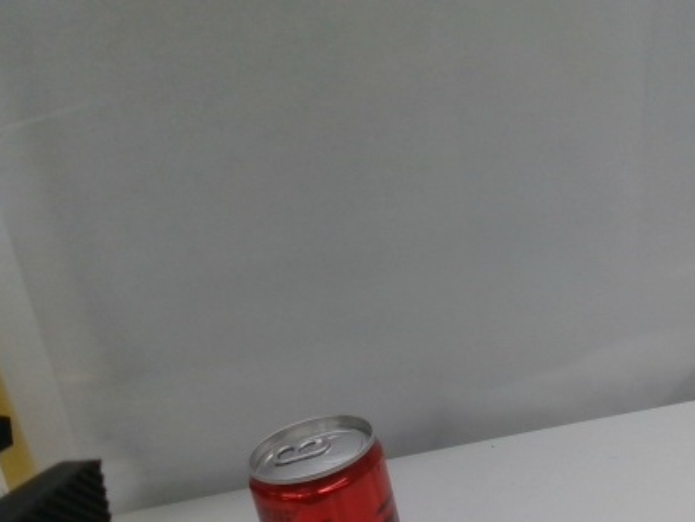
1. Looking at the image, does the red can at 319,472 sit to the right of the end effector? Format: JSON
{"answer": false}
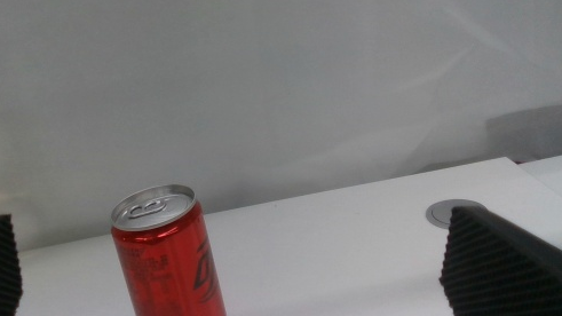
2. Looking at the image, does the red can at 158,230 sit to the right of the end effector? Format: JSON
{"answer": false}
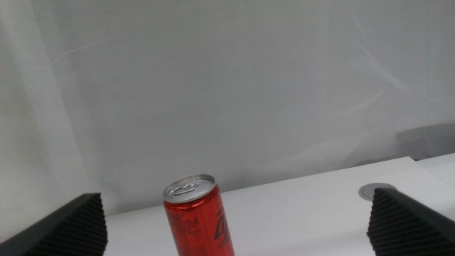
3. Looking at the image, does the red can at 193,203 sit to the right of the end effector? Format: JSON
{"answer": false}
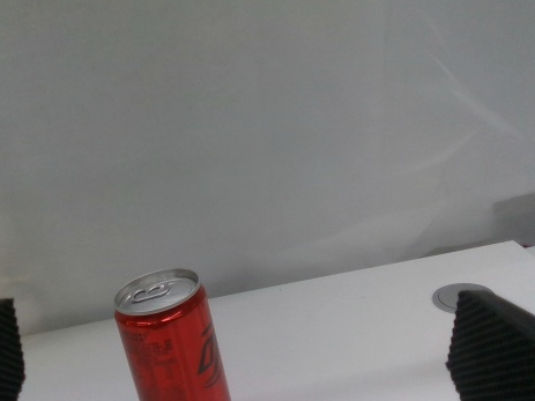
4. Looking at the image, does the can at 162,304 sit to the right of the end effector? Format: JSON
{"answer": false}
